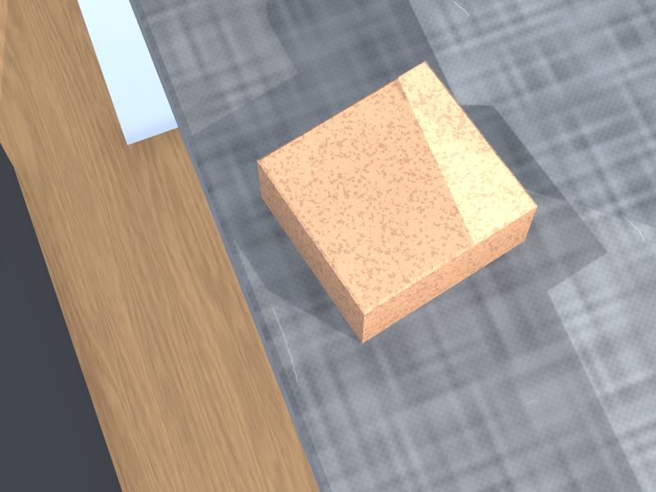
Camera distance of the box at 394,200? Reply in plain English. Roughly 40.4 cm from the viewpoint.
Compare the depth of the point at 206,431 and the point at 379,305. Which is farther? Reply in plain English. That would be the point at 206,431.
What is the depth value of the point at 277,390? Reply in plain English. About 130.6 cm from the camera.
